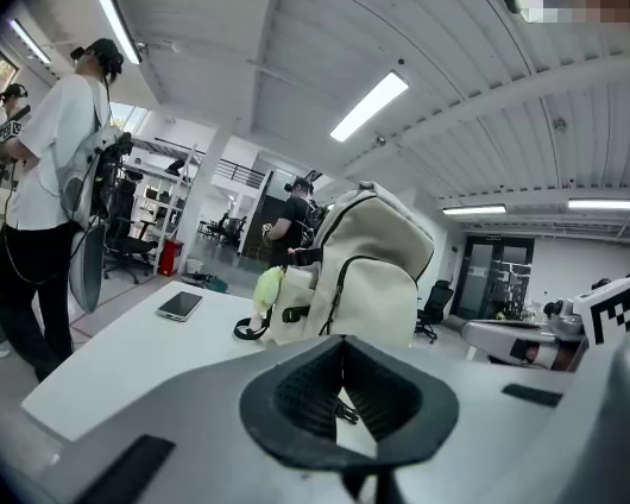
(1) Need depth of point (x=180, y=197) from the camera.
a) 6.7 meters b) 2.7 meters c) 4.2 meters d) 10.6 meters
Solution: b) 2.7 meters
(2) What is the distance between the camera and point (x=302, y=121)?
a) 2.5 meters b) 3.9 meters
Solution: a) 2.5 meters
(3) How far back is point (x=227, y=169) relative to point (x=319, y=123), as seen by the camera?
a) 1.4 meters b) 2.1 meters
Solution: b) 2.1 meters
(4) Work out how far point (x=180, y=197) is from point (x=385, y=111).
a) 5.4 meters b) 3.3 meters
Solution: b) 3.3 meters
